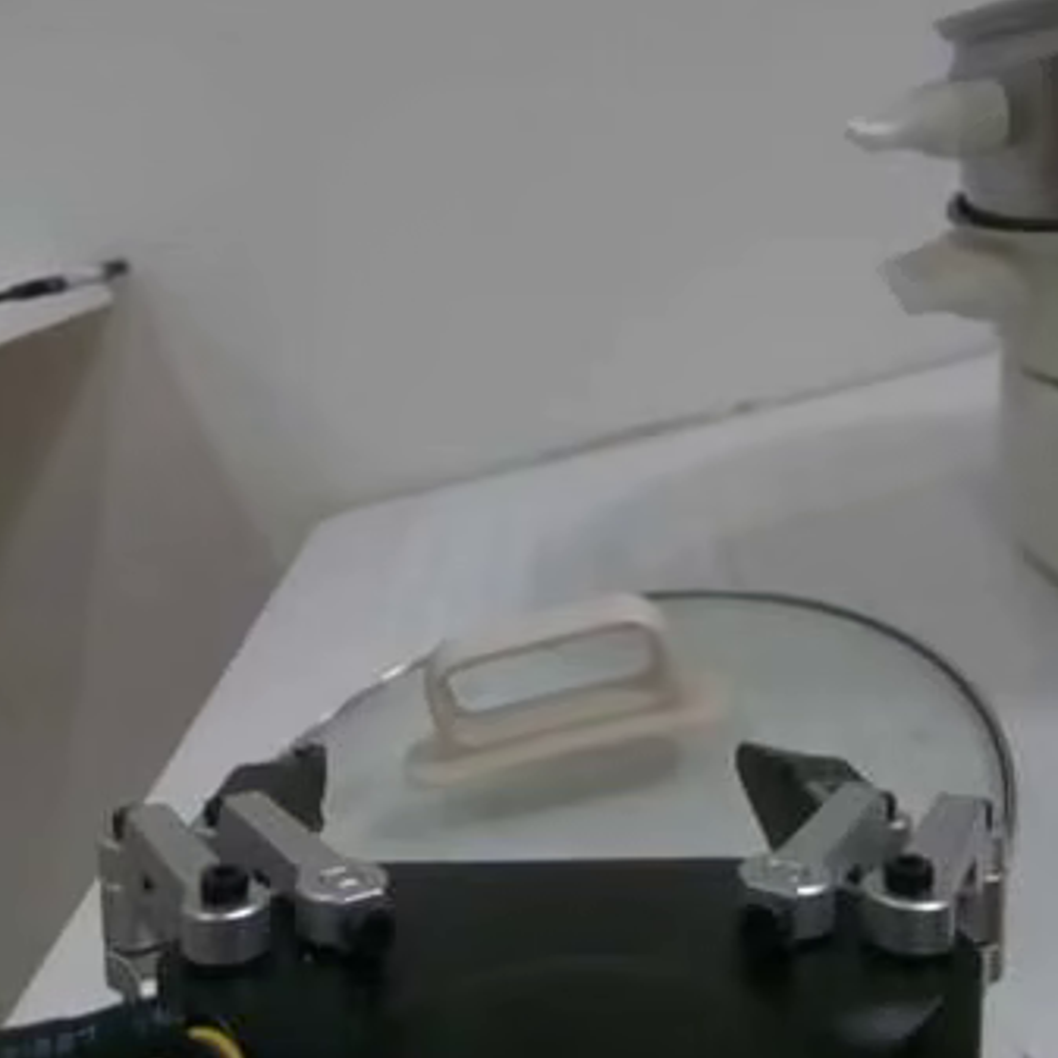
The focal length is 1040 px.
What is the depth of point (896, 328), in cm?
69.9
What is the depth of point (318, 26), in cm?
66.7
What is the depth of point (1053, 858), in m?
0.285
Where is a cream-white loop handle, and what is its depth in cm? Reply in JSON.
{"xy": [585, 701], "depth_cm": 36.5}
